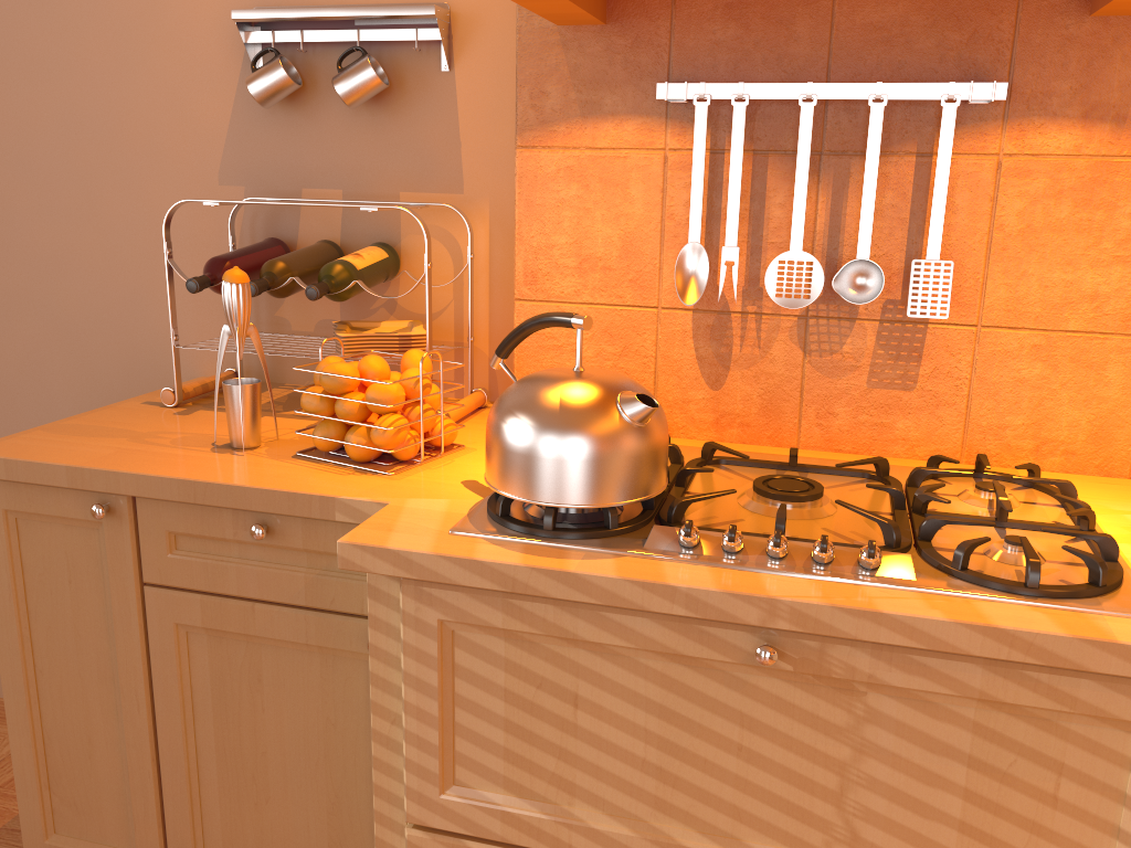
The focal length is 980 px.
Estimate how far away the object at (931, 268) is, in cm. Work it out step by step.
Endpoints: (952, 94), (926, 318)
Actual span ≈ 33.2 cm
Apparent span = √((952 − 926)² + (318 − 94)²) = 226 px
Distance from the camera = focal length × actual span ÷ apparent span = 980 × 33.2 ÷ 226 = 144.0 cm
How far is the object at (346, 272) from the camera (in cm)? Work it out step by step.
Endpoints: (305, 295), (397, 253)
Actual span ≈ 18.2 cm
Apparent span = √((397 − 305)² + (295 − 253)²) = 101 px
Distance from the camera = focal length × actual span ÷ apparent span = 980 × 18.2 ÷ 101 = 176.6 cm
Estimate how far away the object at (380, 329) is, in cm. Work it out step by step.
Endpoints: (333, 328), (425, 328)
Actual span ≈ 16.5 cm
Apparent span = 425 − 333 = 92 px
Distance from the camera = focal length × actual span ÷ apparent span = 980 × 16.5 ÷ 92 = 175.8 cm
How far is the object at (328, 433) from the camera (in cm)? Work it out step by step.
Endpoints: (313, 430), (348, 429)
Actual span ≈ 5.4 cm
Apparent span = √((348 − 313)² + (430 − 429)²) = 35 px
Distance from the camera = focal length × actual span ÷ apparent span = 980 × 5.4 ÷ 35 = 151.2 cm
